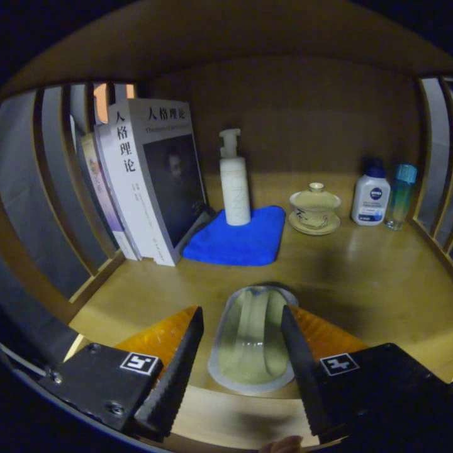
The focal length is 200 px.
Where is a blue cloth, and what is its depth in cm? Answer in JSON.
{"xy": [234, 246], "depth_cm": 26.4}
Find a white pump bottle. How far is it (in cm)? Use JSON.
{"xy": [231, 162], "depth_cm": 28.5}
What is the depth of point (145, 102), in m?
0.174
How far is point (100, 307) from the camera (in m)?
0.189
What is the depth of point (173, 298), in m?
0.210
